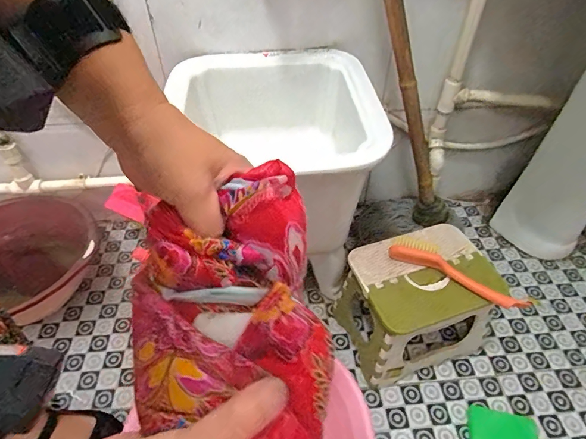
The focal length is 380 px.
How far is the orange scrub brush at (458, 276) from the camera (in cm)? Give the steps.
Edges: (391, 245), (529, 306)
Actual size parallel to the image plane ~ 24.9 cm
Size in pixels = sqrt((529 - 391)**2 + (306 - 245)**2) = 151 px
Distance = focal length * actual size / size in pixels = 380 * 24.9 / 151 = 62.7 cm
